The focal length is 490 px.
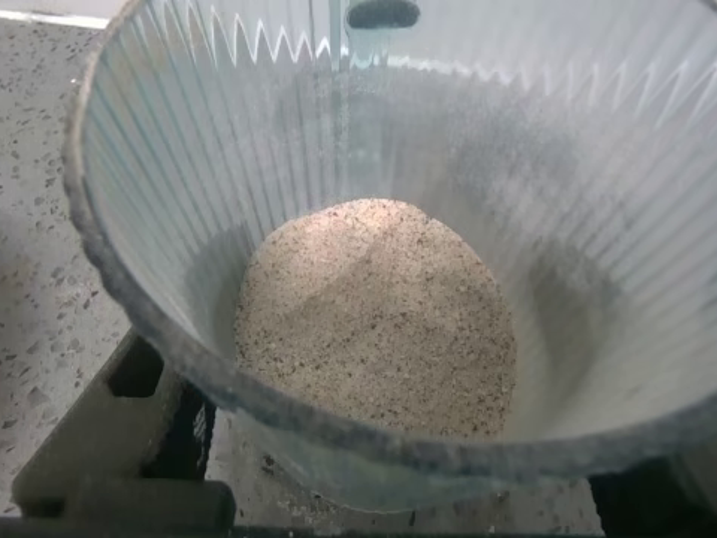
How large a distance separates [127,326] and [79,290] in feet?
0.077

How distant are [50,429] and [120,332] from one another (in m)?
0.033

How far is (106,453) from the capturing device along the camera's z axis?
6.7 centimetres

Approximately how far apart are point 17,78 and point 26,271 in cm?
11.2

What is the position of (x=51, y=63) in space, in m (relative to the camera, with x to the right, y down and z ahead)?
(-0.144, -0.096, 0.223)

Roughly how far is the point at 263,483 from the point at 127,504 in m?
0.075

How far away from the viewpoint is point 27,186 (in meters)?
0.183

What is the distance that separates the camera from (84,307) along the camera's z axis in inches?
6.13

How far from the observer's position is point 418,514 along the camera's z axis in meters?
0.127

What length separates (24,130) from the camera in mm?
199

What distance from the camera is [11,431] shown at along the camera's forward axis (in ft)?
0.438

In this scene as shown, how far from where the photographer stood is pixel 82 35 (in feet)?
0.775

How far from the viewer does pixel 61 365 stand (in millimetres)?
145

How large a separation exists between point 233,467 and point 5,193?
13.9cm

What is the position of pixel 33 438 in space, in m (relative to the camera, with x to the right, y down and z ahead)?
(-0.091, 0.048, 0.133)

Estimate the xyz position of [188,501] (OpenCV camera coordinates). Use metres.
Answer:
(-0.022, 0.030, 0.062)

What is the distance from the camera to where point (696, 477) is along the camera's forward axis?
6.8 centimetres

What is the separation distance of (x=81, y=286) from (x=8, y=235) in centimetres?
3.8
